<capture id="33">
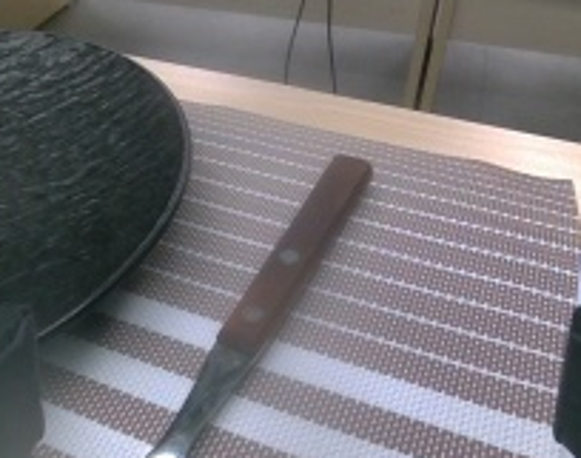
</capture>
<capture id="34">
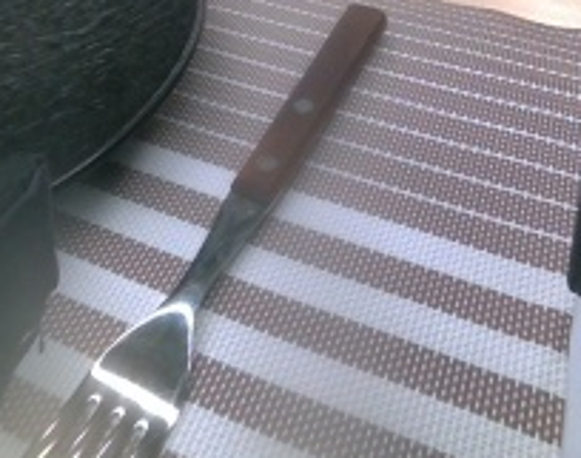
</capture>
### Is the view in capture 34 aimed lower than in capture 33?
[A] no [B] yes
B

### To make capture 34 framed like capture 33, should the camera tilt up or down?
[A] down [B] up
B

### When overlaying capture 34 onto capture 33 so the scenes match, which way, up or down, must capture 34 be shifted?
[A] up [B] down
B

